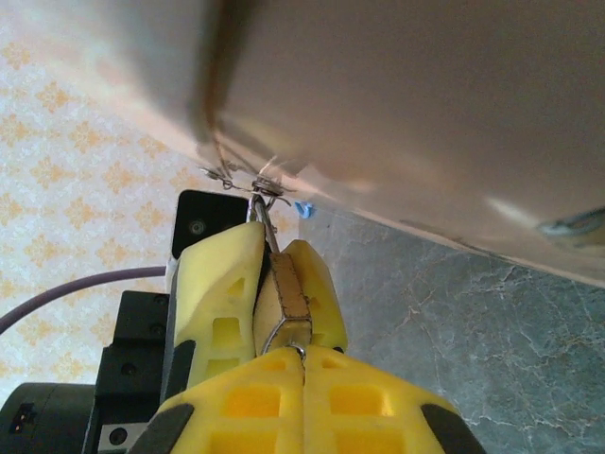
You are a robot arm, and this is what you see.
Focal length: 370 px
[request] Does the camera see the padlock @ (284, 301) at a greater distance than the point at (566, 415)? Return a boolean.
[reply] false
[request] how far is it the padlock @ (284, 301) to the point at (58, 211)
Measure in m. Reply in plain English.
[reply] The distance separating the padlock @ (284, 301) and the point at (58, 211) is roughly 0.732 m.
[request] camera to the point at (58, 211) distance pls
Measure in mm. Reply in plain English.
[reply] Measured from the camera, the point at (58, 211) is 674 mm away.
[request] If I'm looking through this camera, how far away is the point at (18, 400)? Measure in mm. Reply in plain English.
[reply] In camera coordinates, the point at (18, 400) has a depth of 183 mm.
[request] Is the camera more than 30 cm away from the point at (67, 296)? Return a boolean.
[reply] true
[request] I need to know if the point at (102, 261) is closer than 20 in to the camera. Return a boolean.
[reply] false
